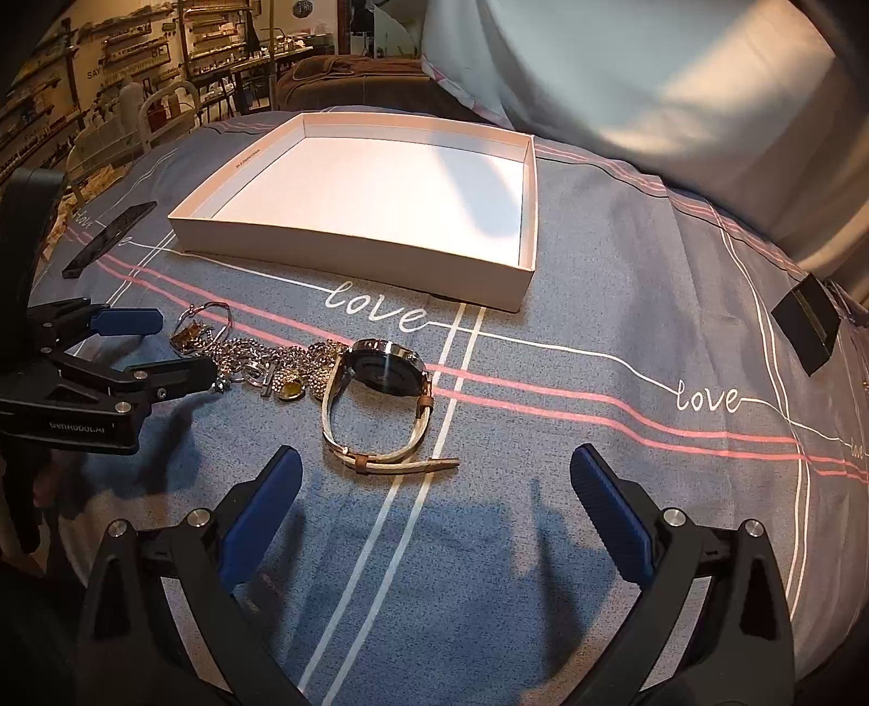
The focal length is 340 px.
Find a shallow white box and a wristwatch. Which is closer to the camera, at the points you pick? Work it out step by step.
Shallow white box: at (427, 204), depth ≈ 27.3 cm
Wristwatch: at (390, 369), depth ≈ 16.5 cm
Depths: 16.5 < 27.3
Closer: wristwatch
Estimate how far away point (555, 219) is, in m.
0.277
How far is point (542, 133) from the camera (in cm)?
43.9
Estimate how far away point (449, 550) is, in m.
0.129
